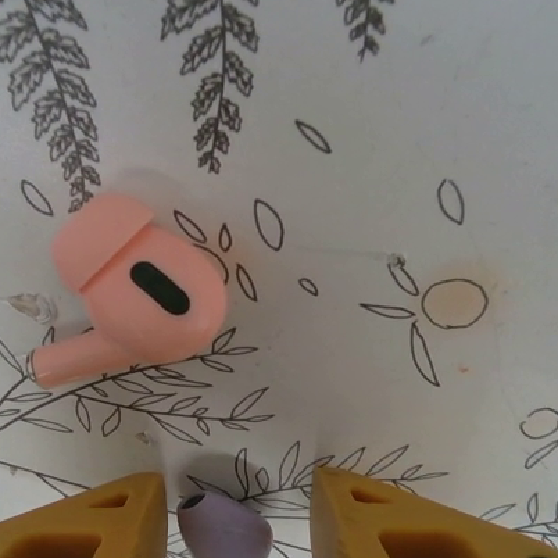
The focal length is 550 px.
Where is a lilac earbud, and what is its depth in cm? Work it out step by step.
Location: (224, 537)
Edges: (192, 555), (271, 547)
Apparent size = √((271 - 192)² + (555 - 547)²) = 79 px
Real size ≈ 1.3 cm
Distance = focal length · real size / apparent size = 550 · 1.3 / 79 = 9.1 cm
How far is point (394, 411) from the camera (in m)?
0.082
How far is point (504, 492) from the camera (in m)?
0.090
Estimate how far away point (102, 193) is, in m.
0.067
